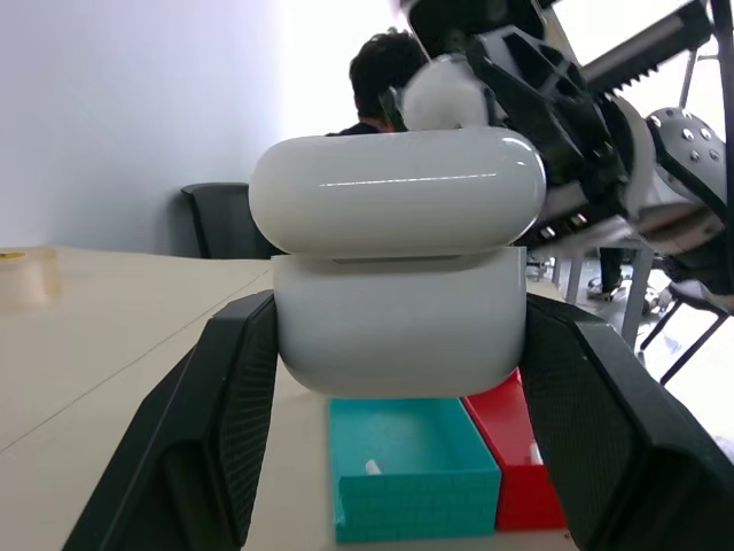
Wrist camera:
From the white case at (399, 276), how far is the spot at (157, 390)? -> Straight line: 0.046 m.
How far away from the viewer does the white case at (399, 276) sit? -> The white case at (399, 276) sits about 0.087 m away.
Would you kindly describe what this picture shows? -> A black gripper holds a glossy white case with its lid raised above a pale table with a teal box and a red box, while a dark-haired person, a dark chair and robotic equipment appear in the background.
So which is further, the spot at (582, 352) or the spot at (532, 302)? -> The spot at (532, 302).
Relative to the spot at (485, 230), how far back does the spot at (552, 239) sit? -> 0.107 m.
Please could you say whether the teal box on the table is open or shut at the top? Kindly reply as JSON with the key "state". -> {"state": "open"}
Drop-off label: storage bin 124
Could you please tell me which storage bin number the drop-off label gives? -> The label gives storage bin 124.
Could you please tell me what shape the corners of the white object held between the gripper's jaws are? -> Its corners are smoothly rounded.
